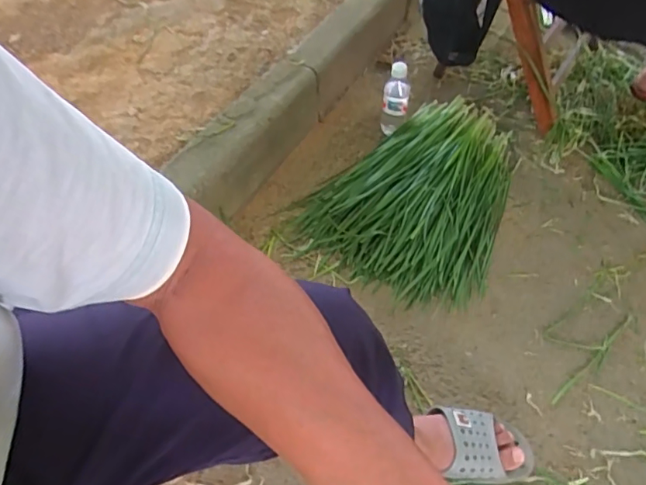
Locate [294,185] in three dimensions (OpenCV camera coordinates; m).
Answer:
(-0.060, -0.122, 1.096)

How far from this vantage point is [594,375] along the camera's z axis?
838mm

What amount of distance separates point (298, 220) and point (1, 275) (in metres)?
0.799

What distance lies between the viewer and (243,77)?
44.45 inches

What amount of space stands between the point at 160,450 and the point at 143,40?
106.7 cm

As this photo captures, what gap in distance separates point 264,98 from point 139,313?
0.738 m

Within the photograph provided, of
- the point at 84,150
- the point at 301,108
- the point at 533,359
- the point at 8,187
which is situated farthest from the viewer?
the point at 301,108

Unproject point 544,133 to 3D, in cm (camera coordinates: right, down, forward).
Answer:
(50.5, -24.9, 114.6)

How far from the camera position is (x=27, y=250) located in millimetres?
246

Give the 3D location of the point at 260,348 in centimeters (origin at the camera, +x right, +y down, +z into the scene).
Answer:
(-3.6, 6.2, 29.9)

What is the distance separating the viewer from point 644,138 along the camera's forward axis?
44.36 inches

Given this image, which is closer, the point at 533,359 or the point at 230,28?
the point at 533,359

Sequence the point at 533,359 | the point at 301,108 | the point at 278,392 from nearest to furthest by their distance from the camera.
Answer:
1. the point at 278,392
2. the point at 533,359
3. the point at 301,108

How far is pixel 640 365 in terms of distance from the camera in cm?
84.6

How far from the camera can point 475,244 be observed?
0.971 m

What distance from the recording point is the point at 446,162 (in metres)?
1.017

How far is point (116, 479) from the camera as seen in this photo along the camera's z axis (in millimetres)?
398

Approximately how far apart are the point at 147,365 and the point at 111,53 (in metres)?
1.023

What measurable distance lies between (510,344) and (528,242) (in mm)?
248

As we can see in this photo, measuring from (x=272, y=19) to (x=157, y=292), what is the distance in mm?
1122

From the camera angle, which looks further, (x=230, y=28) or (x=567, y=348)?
(x=230, y=28)

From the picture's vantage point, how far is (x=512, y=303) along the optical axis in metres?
0.929

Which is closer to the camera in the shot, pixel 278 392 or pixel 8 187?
pixel 8 187
